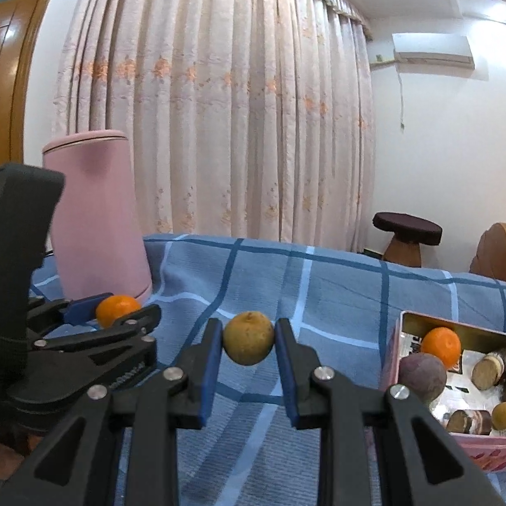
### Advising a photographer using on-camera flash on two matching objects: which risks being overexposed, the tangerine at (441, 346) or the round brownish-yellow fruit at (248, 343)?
the round brownish-yellow fruit

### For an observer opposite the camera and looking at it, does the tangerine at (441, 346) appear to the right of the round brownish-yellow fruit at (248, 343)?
no

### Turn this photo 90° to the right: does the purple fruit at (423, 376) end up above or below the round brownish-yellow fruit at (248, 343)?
below

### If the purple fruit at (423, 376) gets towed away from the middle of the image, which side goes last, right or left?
left

